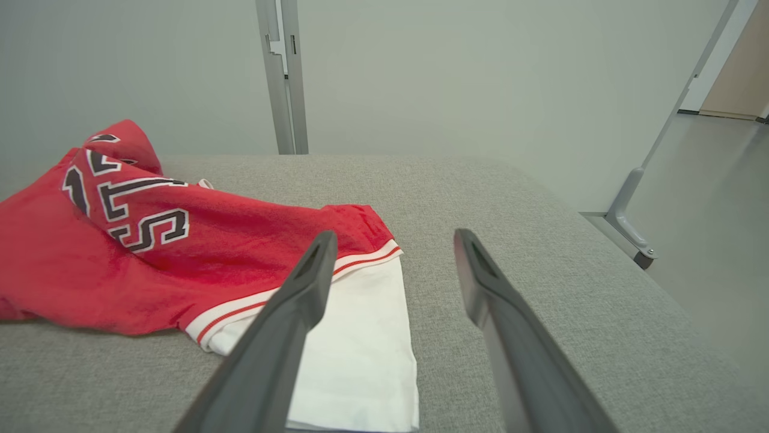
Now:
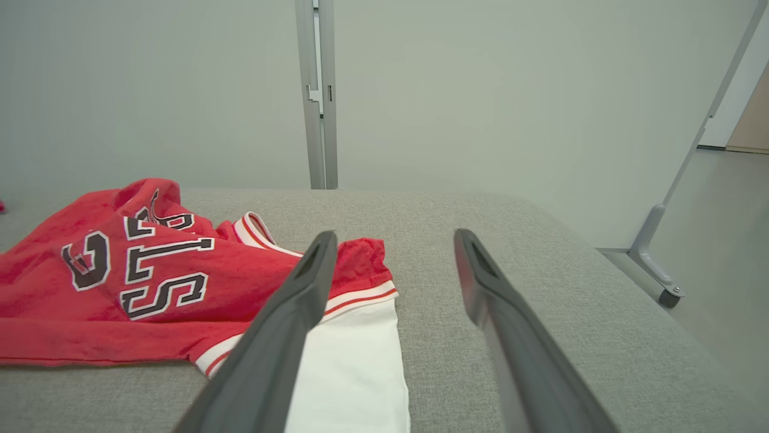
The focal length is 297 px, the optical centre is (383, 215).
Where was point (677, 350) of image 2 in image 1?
[667, 321]
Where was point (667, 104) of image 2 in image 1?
[653, 62]
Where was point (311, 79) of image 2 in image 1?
[271, 27]
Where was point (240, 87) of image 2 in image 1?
[189, 38]
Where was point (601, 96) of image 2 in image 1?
[588, 52]
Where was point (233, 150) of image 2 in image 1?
[188, 112]
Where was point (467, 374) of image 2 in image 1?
[446, 360]
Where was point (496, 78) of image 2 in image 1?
[479, 29]
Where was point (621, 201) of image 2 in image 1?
[601, 164]
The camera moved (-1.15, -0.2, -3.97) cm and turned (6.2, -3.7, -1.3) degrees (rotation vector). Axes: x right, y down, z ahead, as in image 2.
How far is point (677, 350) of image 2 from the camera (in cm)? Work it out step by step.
In image 1: (667, 321)
Lens distortion: too large to triangulate
Depth ≈ 25.5 cm
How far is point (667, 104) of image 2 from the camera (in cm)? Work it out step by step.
In image 1: (653, 62)
Lens distortion: too large to triangulate
Depth ≈ 71.2 cm
